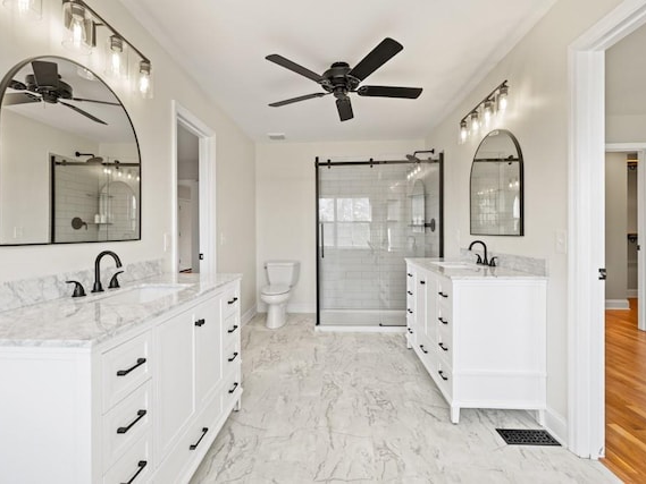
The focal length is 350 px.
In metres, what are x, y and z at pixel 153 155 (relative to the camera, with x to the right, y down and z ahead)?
(-1.10, -0.56, 2.25)

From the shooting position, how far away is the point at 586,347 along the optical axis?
5.83 feet

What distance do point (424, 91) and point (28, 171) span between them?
2977 millimetres

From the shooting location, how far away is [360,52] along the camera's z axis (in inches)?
97.3

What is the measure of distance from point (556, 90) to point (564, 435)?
6.25 ft

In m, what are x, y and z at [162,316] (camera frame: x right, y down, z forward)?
(-0.60, 0.28, 1.30)

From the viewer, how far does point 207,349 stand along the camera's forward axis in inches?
67.7

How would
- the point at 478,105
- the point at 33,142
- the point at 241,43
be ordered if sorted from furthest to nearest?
the point at 478,105 > the point at 241,43 > the point at 33,142

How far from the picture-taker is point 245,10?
2014 millimetres

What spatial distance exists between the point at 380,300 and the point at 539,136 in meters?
2.68

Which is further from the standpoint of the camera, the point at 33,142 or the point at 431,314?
the point at 431,314

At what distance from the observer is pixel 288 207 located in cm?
497

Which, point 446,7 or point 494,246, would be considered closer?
point 446,7

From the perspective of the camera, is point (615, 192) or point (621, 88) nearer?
point (621, 88)

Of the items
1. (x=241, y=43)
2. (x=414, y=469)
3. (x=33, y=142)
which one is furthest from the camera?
(x=241, y=43)

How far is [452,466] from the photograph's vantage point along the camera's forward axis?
171 cm

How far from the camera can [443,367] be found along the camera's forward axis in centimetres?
231

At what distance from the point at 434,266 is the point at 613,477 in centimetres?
161

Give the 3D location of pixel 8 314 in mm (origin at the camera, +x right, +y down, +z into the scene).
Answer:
(-1092, 252, 1205)

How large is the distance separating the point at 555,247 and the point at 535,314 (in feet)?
1.38

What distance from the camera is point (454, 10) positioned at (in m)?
2.03

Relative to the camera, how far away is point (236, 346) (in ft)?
7.12

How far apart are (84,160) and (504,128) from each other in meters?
2.67
